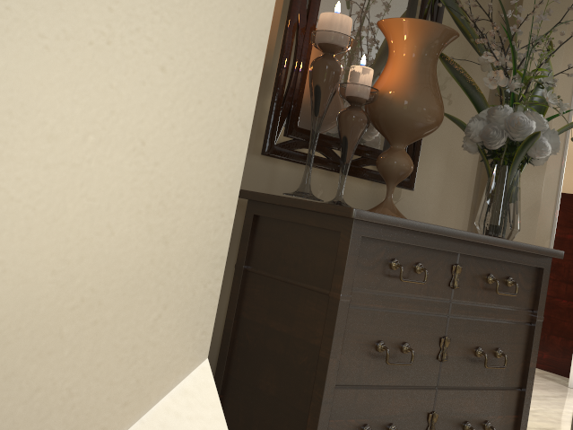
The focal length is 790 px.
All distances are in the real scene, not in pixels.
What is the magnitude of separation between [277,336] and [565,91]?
67.5 inches

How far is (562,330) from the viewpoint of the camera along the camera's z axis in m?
5.80

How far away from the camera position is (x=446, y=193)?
8.58ft

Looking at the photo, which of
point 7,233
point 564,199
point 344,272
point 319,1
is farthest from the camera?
point 564,199

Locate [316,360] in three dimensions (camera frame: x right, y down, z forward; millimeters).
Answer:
(64, 313, 1775)

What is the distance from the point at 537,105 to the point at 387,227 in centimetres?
77

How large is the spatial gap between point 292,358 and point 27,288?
1.44 meters

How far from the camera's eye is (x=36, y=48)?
0.41 m

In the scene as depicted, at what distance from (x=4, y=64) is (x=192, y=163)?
0.13 m

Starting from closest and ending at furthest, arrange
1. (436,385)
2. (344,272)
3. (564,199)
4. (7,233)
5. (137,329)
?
(7,233) < (137,329) < (344,272) < (436,385) < (564,199)

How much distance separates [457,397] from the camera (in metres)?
2.04

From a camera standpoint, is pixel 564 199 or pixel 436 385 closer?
pixel 436 385

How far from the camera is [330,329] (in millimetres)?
1738

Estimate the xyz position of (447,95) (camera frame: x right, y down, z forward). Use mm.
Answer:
(522, -387, 2565)

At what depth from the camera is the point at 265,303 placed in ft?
6.33

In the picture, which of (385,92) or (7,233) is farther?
(385,92)

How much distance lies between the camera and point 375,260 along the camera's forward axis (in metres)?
1.80

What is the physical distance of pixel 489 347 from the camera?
6.90 feet

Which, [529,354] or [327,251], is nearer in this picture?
[327,251]

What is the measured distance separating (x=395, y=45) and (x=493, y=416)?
100 cm

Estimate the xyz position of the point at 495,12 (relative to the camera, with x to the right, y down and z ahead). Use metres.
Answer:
(0.72, -0.69, 2.68)

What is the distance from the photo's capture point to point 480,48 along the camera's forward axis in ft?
7.75

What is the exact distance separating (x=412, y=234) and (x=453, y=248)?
15 cm
